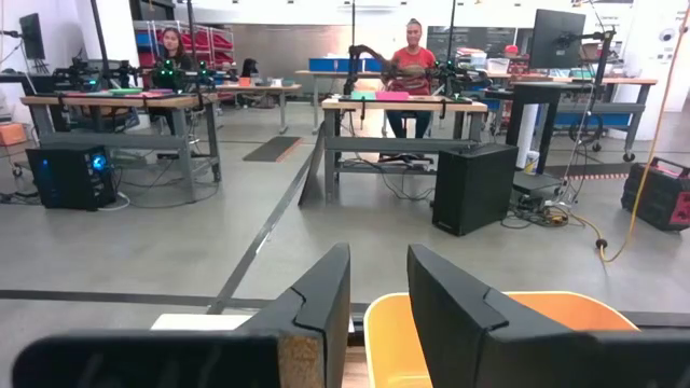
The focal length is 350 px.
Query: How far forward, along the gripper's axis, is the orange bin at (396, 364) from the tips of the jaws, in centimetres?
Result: 14.2 cm
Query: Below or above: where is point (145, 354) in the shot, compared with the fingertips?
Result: below
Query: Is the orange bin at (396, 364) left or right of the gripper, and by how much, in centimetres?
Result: right by 3.2 cm
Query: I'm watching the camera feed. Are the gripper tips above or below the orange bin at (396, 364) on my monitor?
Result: above
